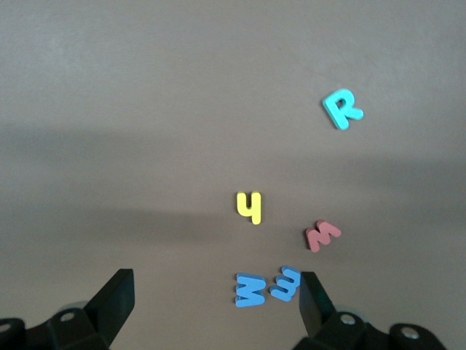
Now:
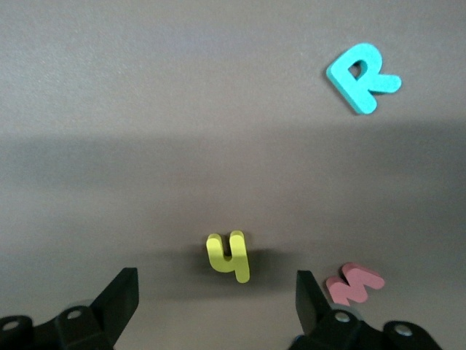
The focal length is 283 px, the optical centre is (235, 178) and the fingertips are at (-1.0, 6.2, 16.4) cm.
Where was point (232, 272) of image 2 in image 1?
[249, 217]
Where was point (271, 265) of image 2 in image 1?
[274, 216]
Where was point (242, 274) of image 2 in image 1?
[256, 218]
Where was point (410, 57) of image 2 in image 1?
[370, 101]
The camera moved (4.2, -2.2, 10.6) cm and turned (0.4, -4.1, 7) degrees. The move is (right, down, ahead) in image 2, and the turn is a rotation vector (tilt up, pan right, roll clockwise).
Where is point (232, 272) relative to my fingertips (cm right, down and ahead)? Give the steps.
Match in image 1: (249, 217)
Lens distortion: small
Without the rotation = (249, 217) rotated by (-0.4, 4.1, -7) degrees = (274, 216)
Shift in y = 216 - 272 = -56 px
Pixels from centre = 216 - 178 = 38 px
Depth = (focal length * move down - pixels from centre * move ahead) / shift = (283 * (-2.2) - 38 * 10.6) / (-56) = (-622.6 - 402.8) / (-56) = -1025.4 / (-56) = 18.3 cm
Right of the camera = (x - centre x) * depth / focal length = (232 - 235) * 18.3 / 283 = -0.2 cm
Down from the camera = (y - centre y) * depth / focal length = (272 - 178) * 18.3 / 283 = 6.1 cm
From the fingertips = (right, down, depth) - fingertips = (-0.2, 6.1, 18.3) - (-1.0, 6.2, 16.4) = (0.8, -0.1, 1.9) cm
Between the fingers? no
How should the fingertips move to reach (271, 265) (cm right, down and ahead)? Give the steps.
Match in image 1: (274, 216)
Lens distortion: small
Without the rotation = (274, 216) rotated by (-0.4, 4.1, -7) degrees = (299, 212)
Shift in y = 212 - 265 = -53 px
Pixels from centre = 212 - 178 = 34 px
Depth = (focal length * move down - pixels from centre * move ahead) / shift = (283 * (-2.2) - 34 * 10.6) / (-53) = (-622.6 - 360.4) / (-53) = -983 / (-53) = 18.5 cm
Right of the camera = (x - centre x) * depth / focal length = (271 - 235) * 18.5 / 283 = 2.4 cm
Down from the camera = (y - centre y) * depth / focal length = (265 - 178) * 18.5 / 283 = 5.7 cm
From the fingertips = (right, down, depth) - fingertips = (2.4, 5.7, 18.5) - (-1.0, 6.2, 16.4) = (3.4, -0.5, 2.1) cm
Between the fingers? no
